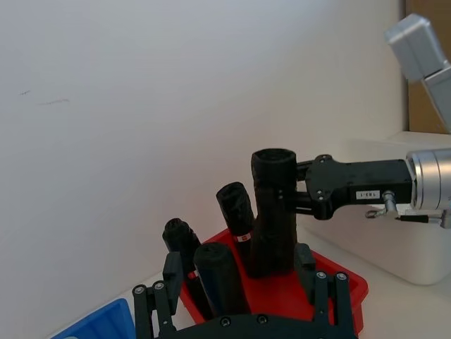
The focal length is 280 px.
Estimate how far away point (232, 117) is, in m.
0.56
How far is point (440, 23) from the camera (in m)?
0.67
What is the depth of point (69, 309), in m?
0.47
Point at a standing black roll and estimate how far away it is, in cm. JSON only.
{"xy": [216, 275], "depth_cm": 27.3}
